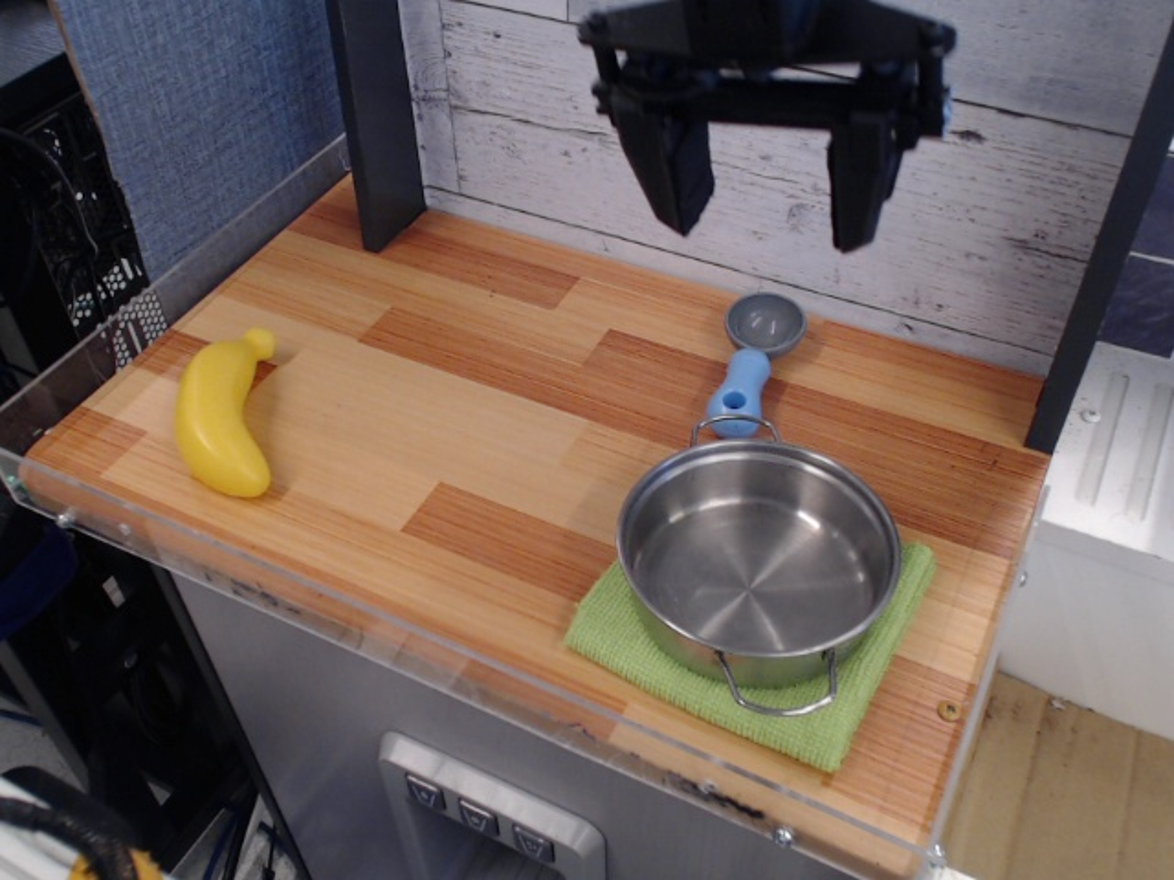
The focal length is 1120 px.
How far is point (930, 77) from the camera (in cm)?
28.3
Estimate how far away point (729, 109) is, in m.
0.314
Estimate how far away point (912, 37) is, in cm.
27.8
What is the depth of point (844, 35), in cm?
28.5
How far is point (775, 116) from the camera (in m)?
0.309
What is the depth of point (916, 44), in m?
0.276
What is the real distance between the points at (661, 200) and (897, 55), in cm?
8.8
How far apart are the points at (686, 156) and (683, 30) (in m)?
0.044
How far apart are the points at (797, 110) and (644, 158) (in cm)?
4.8
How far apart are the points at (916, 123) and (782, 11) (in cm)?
4.8
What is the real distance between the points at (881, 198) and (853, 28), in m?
0.046
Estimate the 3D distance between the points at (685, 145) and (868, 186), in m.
0.060
